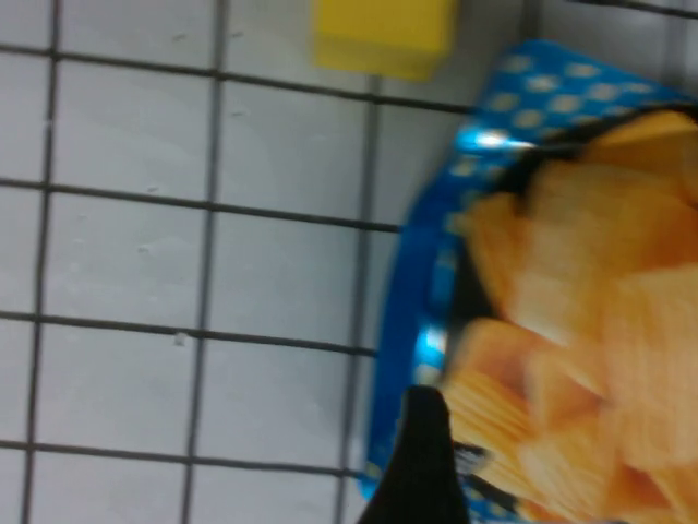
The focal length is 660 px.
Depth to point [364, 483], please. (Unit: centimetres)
Approximately 21.9 cm
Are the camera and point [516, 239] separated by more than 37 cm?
No
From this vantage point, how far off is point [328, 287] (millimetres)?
Approximately 218 mm
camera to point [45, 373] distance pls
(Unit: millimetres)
Approximately 213 mm
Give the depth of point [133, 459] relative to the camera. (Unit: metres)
Approximately 0.218 m
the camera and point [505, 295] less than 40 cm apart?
Yes
